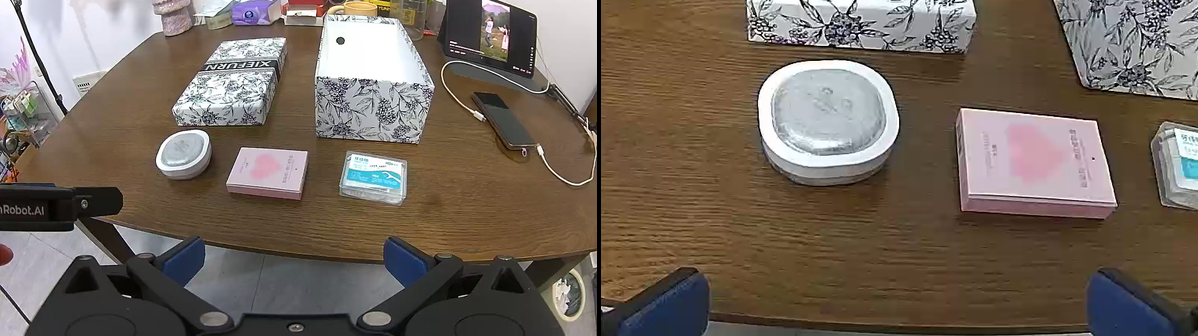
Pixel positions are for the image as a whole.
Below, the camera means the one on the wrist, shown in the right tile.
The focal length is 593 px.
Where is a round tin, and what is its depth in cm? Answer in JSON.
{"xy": [827, 122], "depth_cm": 32.2}
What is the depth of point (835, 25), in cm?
39.2
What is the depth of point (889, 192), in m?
0.337
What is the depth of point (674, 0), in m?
0.420
